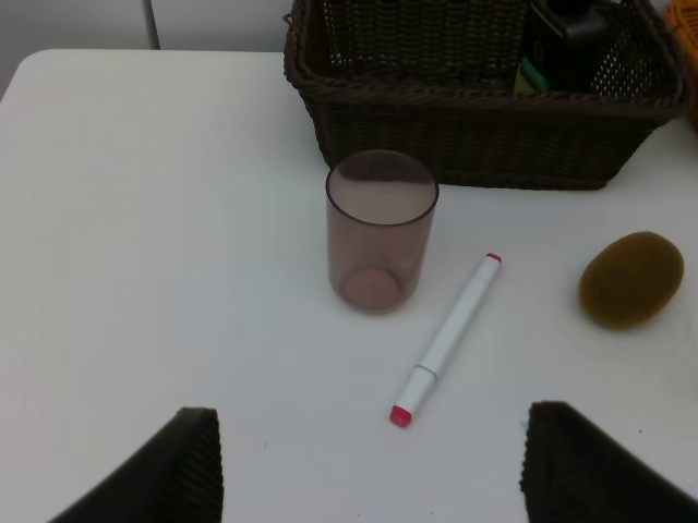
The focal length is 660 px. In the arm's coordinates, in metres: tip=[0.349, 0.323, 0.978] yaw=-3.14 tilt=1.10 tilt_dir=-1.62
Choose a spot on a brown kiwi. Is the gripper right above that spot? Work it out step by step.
Brown kiwi: at (634, 277)
Where the gripper would land: below the picture
Error right in the picture ≈ 0.214 m
Error up in the picture ≈ 0.234 m
Picture right, in the arm's axes = (cos(yaw), sin(yaw)) = (cos(-3.14), sin(-3.14)) = (-1.000, -0.002)
Picture up, in the arm's axes = (-sin(yaw), cos(yaw)) = (0.002, -1.000)
Move = error right * picture right + error up * picture up = 0.214 * (-1.000, -0.002) + 0.234 * (0.002, -1.000) = (-0.214, -0.234) m
Target = tip + move = (0.349, 0.323) + (-0.214, -0.234) = (0.135, 0.089) m
Distance to move = sqrt((-0.214)^2 + (-0.234)^2) = 0.317 m
Lined up (within 0.02 m)? 0.317 >= 0.02, so no
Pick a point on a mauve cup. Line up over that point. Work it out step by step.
Mauve cup: at (382, 193)
Where the gripper would land: below the picture
Error right in the picture ≈ 0.034 m
Error up in the picture ≈ 0.259 m
Picture right, in the arm's axes = (cos(yaw), sin(yaw)) = (cos(-3.14), sin(-3.14)) = (-1.000, -0.002)
Picture up, in the arm's axes = (-sin(yaw), cos(yaw)) = (0.002, -1.000)
Move = error right * picture right + error up * picture up = 0.034 * (-1.000, -0.002) + 0.259 * (0.002, -1.000) = (-0.033, -0.259) m
Target = tip + move = (0.349, 0.323) + (-0.033, -0.259) = (0.316, 0.064) m
Distance to move = sqrt((-0.033)^2 + (-0.259)^2) = 0.261 m
Lined up before moving (within 0.02 m)? 0.261 >= 0.02, so no
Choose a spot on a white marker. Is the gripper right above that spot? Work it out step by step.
White marker: at (428, 371)
Where the gripper would land: below the picture
Error right in the picture ≈ 0.071 m
Error up in the picture ≈ 0.170 m
Picture right, in the arm's axes = (cos(yaw), sin(yaw)) = (cos(-3.14), sin(-3.14)) = (-1.000, -0.002)
Picture up, in the arm's axes = (-sin(yaw), cos(yaw)) = (0.002, -1.000)
Move = error right * picture right + error up * picture up = 0.071 * (-1.000, -0.002) + 0.170 * (0.002, -1.000) = (-0.071, -0.170) m
Target = tip + move = (0.349, 0.323) + (-0.071, -0.170) = (0.278, 0.153) m
Distance to move = sqrt((-0.071)^2 + (-0.170)^2) = 0.184 m
Lined up (within 0.02 m)? 0.184 >= 0.02, so no
